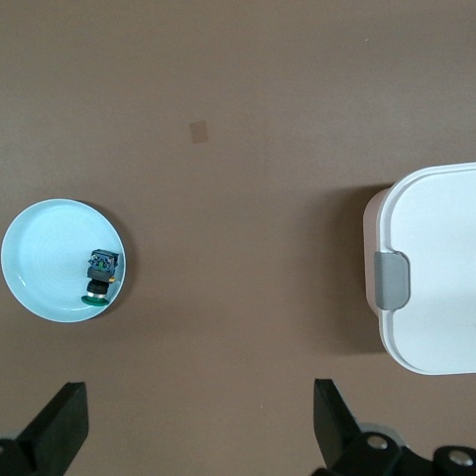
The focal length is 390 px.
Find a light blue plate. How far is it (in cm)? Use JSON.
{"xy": [51, 240], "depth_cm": 57.6}
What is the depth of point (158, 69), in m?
0.543
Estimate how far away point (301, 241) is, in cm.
57.2
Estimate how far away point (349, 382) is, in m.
0.600
